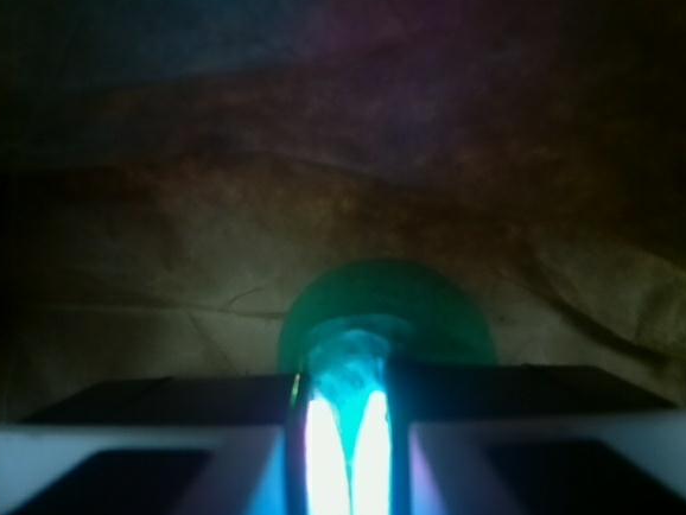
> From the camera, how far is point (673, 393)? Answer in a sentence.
The camera is separated from point (673, 393) by 8.2cm.
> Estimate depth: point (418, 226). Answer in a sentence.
The range from the camera to point (418, 226) is 8.1cm.
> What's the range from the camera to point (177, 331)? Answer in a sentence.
In camera coordinates, point (177, 331) has a depth of 7.4cm.
